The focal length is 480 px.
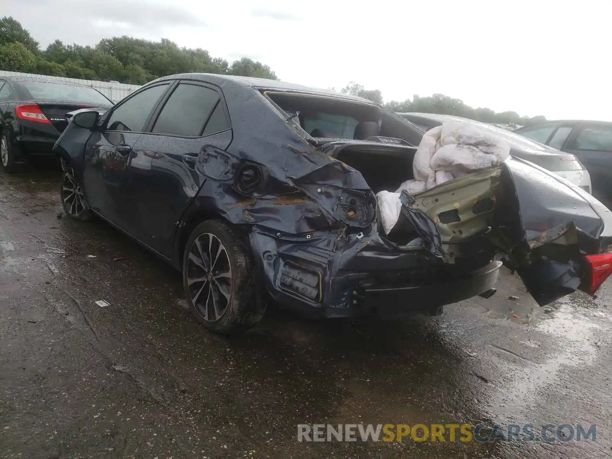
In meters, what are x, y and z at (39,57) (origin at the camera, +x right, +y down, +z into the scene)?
(-24.49, -15.77, 43.75)

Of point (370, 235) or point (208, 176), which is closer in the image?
point (370, 235)

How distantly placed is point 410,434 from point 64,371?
181 centimetres

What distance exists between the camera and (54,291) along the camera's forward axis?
11.3 ft

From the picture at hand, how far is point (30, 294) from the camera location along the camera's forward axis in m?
3.36

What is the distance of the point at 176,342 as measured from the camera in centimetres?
294

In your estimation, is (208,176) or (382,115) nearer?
(208,176)

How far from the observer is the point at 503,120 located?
49906 mm

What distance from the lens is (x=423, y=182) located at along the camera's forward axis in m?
2.87

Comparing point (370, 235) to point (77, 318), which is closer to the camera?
point (370, 235)

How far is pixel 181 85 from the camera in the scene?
12.0ft

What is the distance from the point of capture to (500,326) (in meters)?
3.72

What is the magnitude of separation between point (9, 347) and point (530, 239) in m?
2.82

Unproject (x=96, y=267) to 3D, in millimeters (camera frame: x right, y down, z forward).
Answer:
(-1769, 321, 4020)

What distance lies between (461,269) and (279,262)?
3.36 feet

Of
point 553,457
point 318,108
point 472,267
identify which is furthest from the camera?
point 318,108

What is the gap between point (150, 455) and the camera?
1.99 meters

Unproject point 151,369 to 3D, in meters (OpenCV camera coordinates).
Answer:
(-0.85, 0.77, 2.61)

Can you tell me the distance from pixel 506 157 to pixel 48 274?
3.39 m

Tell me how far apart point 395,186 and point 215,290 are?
150cm

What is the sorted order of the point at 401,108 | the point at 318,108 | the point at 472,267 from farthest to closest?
the point at 401,108, the point at 318,108, the point at 472,267

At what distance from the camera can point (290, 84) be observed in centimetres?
373

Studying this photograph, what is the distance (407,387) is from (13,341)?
228 cm
